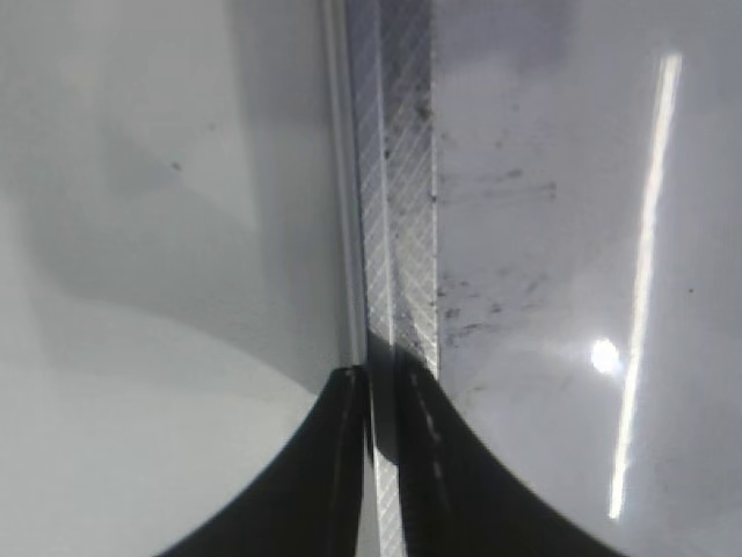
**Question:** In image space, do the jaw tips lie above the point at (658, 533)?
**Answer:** yes

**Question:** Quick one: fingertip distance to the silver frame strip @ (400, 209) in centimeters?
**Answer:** approx. 4.3 centimetres

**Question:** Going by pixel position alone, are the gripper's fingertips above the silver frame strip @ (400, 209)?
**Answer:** no

